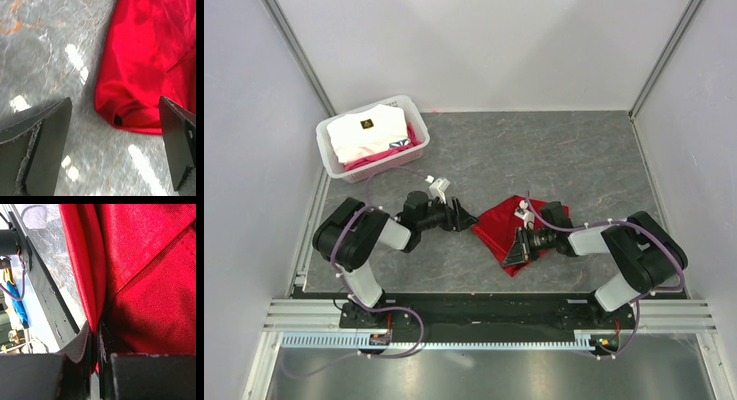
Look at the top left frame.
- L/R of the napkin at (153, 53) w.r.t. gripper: right
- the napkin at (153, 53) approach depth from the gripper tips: 8.8 centimeters
